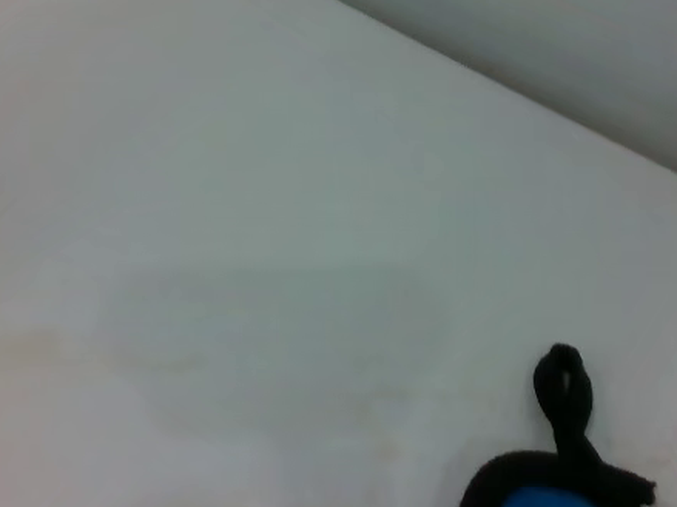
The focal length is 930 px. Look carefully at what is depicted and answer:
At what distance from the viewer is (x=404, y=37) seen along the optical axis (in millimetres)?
360

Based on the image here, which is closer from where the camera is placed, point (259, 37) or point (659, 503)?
point (659, 503)

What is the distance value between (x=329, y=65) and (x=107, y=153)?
0.291 feet

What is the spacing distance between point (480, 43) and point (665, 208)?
10.6 centimetres

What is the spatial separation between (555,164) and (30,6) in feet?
0.713

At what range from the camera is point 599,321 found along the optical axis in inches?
11.04

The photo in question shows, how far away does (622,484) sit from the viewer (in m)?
0.244

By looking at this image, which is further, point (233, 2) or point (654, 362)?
point (233, 2)

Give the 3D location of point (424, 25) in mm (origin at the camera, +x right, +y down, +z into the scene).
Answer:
(35, -93, 383)

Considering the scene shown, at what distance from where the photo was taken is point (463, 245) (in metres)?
0.299

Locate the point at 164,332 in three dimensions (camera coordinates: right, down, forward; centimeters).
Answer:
(-5.3, 2.4, 28.3)

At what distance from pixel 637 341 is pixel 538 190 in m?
0.063

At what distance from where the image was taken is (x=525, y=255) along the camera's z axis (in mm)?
296

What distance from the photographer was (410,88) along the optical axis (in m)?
0.344

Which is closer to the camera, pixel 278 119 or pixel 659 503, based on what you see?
pixel 659 503

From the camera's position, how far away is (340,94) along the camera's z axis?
0.343 meters

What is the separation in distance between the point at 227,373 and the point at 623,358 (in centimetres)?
11.6

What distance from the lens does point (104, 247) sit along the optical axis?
0.996 feet

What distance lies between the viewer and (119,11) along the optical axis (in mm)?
375

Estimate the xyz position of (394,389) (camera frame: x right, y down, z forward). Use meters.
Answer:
(0.016, 0.039, 0.269)

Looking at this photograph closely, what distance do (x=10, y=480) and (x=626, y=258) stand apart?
19.4cm
